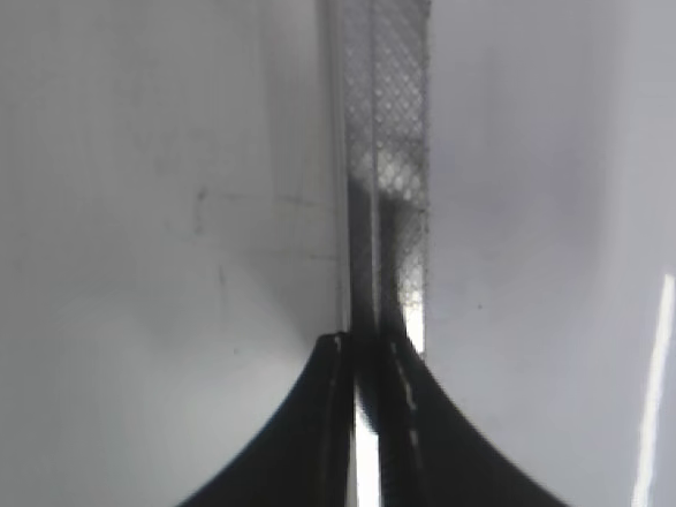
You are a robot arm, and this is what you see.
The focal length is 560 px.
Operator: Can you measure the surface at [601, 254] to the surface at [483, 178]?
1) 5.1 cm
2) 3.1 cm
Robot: 2)
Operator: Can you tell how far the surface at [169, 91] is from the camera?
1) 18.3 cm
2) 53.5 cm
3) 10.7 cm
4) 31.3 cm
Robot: 3)
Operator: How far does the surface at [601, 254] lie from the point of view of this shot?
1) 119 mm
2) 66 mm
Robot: 1)
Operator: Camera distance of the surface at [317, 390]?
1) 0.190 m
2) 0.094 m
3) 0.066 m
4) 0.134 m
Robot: 2)
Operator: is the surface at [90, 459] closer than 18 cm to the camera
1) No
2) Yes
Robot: 2)
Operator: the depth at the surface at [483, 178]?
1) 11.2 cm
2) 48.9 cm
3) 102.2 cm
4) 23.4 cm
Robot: 1)
